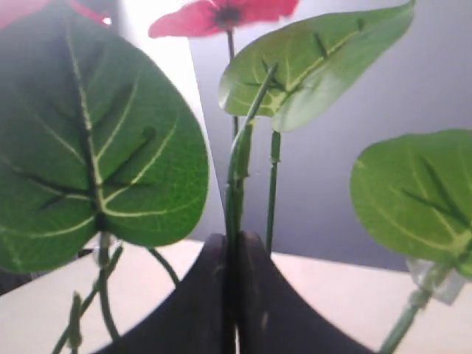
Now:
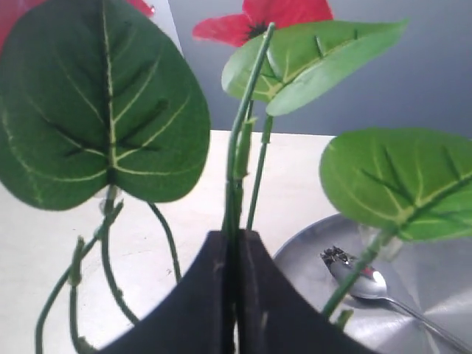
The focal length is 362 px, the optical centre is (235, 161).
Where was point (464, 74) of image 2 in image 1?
out of view
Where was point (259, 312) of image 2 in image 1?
on the gripper
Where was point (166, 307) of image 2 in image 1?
on the gripper
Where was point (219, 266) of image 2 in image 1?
on the gripper
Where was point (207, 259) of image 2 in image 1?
on the gripper
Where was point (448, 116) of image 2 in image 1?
out of view
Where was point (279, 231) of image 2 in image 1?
out of view
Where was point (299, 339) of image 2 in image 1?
on the gripper
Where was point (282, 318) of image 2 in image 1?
on the gripper
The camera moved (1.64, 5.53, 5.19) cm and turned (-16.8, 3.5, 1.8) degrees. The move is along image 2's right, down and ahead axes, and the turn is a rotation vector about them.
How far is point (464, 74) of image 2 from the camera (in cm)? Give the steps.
Same point in image 1: out of view, so can't triangulate
Depth ≈ 68.2 cm
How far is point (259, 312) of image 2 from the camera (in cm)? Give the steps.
Same point in image 1: it moves with the camera, so can't triangulate
Depth ≈ 7.2 cm
